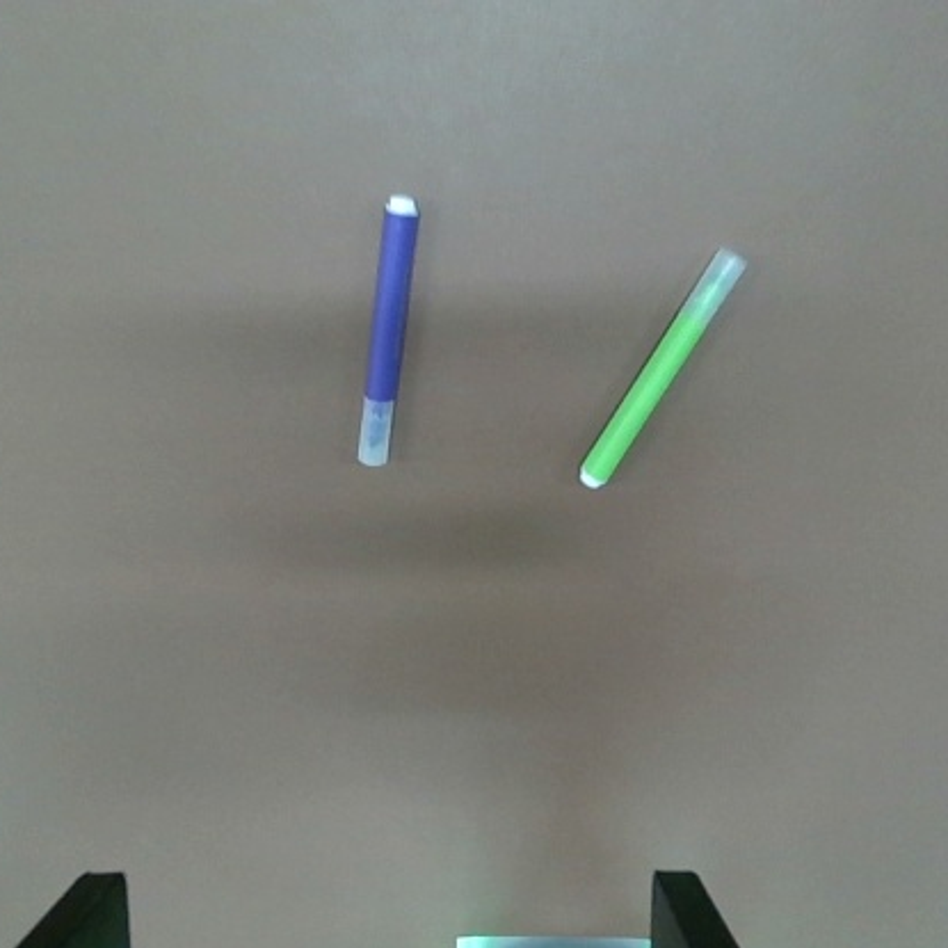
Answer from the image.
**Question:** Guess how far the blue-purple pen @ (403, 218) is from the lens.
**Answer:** I'd say 41.1 centimeters.

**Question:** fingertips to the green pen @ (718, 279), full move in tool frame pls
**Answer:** The gripper should go 13.9 centimeters right, 17.2 centimeters up and 27.4 centimeters forward.

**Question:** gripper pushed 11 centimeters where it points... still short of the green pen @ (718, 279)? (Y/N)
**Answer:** Y.

